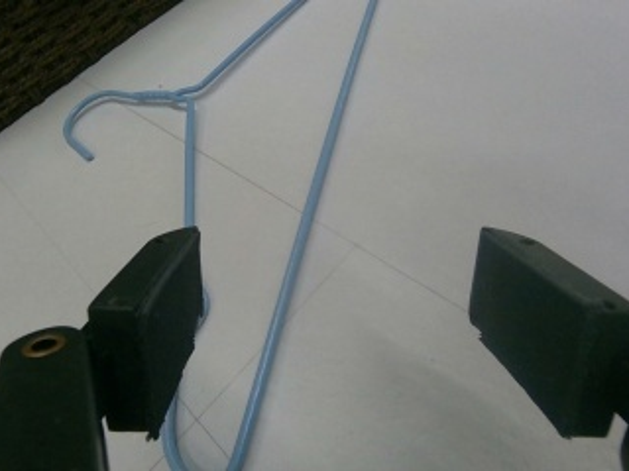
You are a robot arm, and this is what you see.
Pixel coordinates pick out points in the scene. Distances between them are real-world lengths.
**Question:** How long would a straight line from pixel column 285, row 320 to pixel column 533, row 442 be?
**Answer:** approximately 0.091 m

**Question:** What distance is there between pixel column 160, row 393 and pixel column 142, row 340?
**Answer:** approximately 0.013 m

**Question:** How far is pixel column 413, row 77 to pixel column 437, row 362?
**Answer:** approximately 0.156 m

